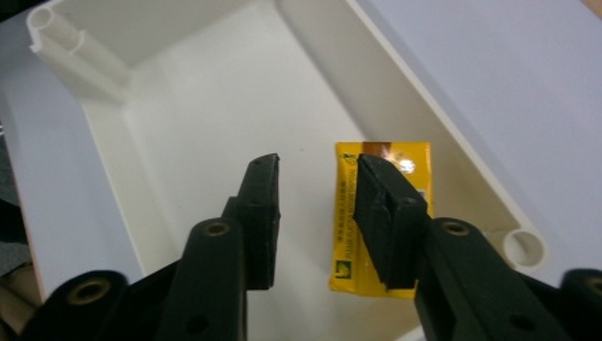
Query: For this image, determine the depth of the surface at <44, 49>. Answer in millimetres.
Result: 210 mm
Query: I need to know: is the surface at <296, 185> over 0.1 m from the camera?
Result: yes
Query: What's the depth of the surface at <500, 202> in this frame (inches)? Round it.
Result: 6 in
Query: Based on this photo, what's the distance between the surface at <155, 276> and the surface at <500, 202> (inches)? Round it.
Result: 6 in
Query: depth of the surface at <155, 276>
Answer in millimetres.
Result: 67 mm
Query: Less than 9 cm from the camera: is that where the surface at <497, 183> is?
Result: no
